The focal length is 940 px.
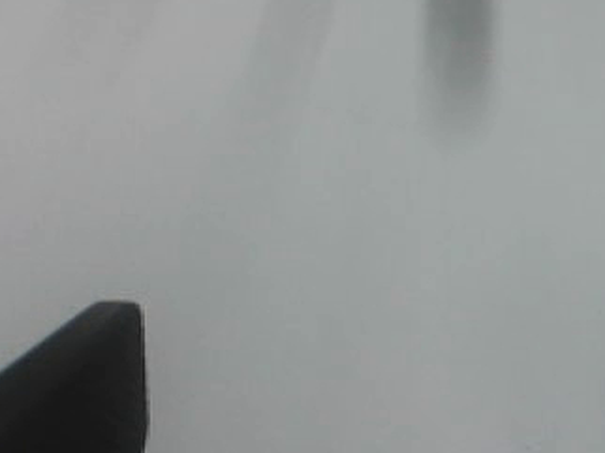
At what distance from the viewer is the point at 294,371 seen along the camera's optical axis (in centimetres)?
36.4

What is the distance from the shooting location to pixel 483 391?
35.2cm

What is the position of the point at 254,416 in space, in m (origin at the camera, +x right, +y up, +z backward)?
(-0.016, -0.068, -0.357)

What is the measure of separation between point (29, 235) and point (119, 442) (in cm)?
31.5

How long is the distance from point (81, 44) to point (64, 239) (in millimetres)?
109

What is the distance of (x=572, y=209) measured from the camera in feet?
1.278

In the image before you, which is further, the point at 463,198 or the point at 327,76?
the point at 327,76

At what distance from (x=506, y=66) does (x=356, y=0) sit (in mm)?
85

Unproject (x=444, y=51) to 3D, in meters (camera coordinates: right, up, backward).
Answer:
(0.068, 0.084, -0.443)

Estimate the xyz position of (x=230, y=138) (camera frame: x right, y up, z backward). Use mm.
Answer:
(-32, 40, -425)

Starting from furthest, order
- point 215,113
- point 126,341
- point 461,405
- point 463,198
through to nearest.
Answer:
point 215,113, point 463,198, point 461,405, point 126,341

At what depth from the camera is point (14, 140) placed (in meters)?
0.434

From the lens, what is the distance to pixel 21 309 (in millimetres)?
389

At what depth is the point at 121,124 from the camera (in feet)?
1.424

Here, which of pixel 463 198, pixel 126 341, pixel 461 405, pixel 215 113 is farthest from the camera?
pixel 215 113

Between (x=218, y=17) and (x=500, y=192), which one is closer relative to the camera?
(x=500, y=192)

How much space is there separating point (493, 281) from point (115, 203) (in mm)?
162

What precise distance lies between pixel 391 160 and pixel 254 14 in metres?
0.113

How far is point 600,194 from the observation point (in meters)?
0.392

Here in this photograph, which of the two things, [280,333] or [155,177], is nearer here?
[280,333]

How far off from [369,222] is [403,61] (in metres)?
0.092

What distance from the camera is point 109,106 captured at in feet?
1.445

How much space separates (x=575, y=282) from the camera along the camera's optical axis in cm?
37.2
